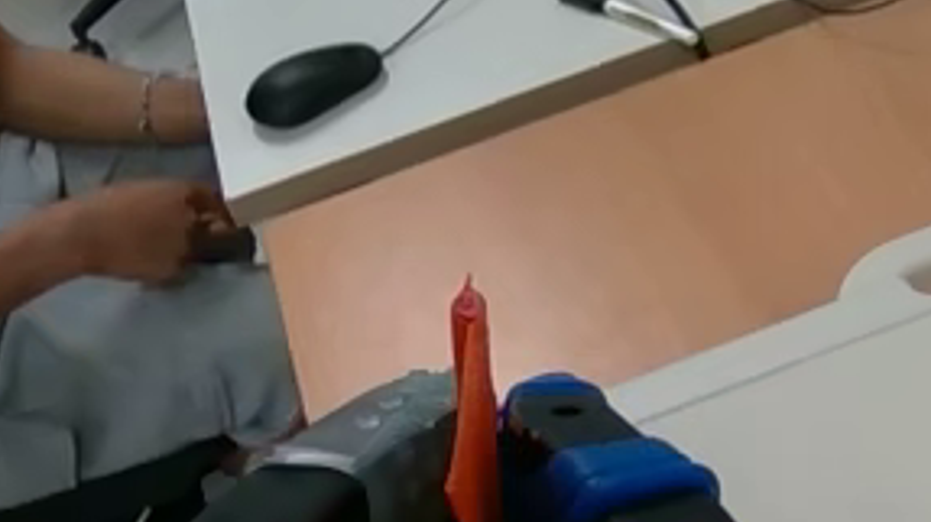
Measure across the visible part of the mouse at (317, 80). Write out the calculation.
Actual size ~ 10.1 cm
Opposite edges: (249, 115), (374, 52)
Apparent size = sqrt((374 - 249)**2 + (115 - 52)**2) = 140 px
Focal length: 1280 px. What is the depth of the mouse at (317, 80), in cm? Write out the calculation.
Depth = focal length * actual size / apparent size = 1280 * 10.1 / 140 = 92.3 cm
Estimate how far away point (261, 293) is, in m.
1.09
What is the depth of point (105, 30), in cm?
244.9
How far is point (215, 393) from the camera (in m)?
1.07
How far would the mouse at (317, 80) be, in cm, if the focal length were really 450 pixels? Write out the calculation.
Depth = focal length * actual size / apparent size = 450 * 10.1 / 140 = 32.5 cm
